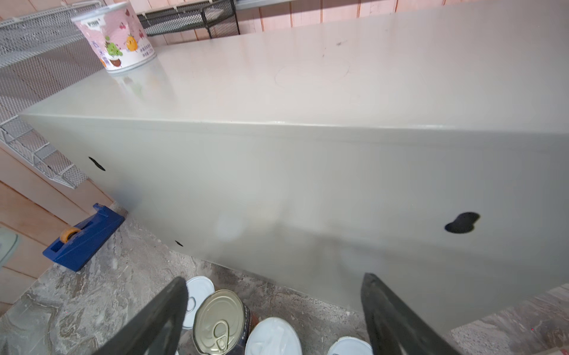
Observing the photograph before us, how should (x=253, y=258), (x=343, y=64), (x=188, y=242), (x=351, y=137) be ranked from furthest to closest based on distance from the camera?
1. (x=188, y=242)
2. (x=253, y=258)
3. (x=343, y=64)
4. (x=351, y=137)

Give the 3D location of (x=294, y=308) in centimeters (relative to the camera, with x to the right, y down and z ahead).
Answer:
(4.4, 22.8, 35.7)

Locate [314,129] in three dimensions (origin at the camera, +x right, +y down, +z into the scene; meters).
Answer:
(0.026, -0.024, 0.116)

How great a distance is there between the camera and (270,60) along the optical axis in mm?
197

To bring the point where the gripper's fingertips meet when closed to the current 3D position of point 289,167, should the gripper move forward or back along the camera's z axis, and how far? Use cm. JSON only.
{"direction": "forward", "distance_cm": 5.0}

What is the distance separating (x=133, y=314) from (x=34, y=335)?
0.717ft

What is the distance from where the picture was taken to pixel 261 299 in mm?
376

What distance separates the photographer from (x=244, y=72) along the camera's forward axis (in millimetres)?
189

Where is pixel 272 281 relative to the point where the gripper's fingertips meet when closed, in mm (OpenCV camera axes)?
(5, 141, 281)

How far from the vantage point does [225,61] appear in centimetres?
22.0

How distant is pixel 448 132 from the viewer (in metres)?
0.094

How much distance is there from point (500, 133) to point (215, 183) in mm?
190

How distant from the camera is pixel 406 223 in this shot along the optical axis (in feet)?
0.472

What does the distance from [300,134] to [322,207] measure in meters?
0.068

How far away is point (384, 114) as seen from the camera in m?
0.109

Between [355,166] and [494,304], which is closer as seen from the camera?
[355,166]

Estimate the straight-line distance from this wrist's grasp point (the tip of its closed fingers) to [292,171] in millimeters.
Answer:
75

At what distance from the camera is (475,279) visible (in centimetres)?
16.2

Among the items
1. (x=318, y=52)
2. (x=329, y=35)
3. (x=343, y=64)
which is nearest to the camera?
(x=343, y=64)

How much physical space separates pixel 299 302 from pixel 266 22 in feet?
1.889

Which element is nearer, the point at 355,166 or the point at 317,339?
the point at 355,166

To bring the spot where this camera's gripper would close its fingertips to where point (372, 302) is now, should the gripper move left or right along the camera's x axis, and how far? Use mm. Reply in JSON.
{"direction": "right", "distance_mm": 45}

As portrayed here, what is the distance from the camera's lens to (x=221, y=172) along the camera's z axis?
0.585 ft

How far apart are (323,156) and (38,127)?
1.115ft

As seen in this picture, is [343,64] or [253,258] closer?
[343,64]

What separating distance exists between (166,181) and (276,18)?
17.41 inches

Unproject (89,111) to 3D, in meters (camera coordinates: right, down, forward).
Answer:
(-0.181, -0.059, 0.199)
